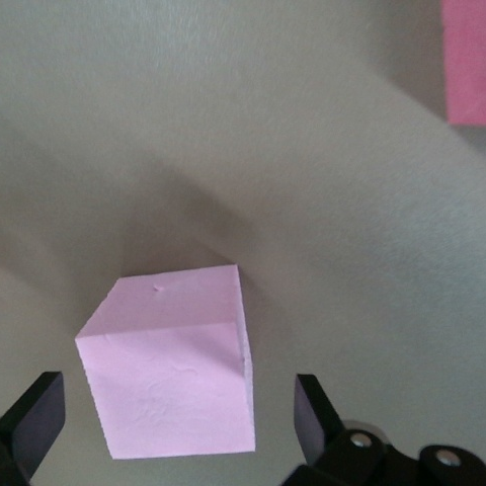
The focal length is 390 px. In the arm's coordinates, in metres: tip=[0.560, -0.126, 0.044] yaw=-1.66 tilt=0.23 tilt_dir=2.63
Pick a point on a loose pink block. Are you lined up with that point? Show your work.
Loose pink block: pixel (170, 371)
Going straight down, the gripper lands at: (178, 395)
Gap right in the picture: about -0.001 m
Gap up in the picture: about 0.019 m
Picture right, in the arm's axes = (cos(yaw), sin(yaw)) = (cos(-1.66), sin(-1.66)) = (-0.089, -0.996)
Picture up, in the arm's axes = (-sin(yaw), cos(yaw)) = (0.996, -0.089)
Move = gap right * picture right + gap up * picture up = -0.001 * (-0.089, -0.996) + 0.019 * (0.996, -0.089) = (0.019, -0.001) m
Goal = tip + move = (0.560, -0.126) + (0.019, -0.001) = (0.579, -0.127) m
Distance to move = sqrt(0.019^2 + (-0.001)^2) = 0.019 m
Lined up (within 0.02 m)? 0.019 < 0.02, so yes
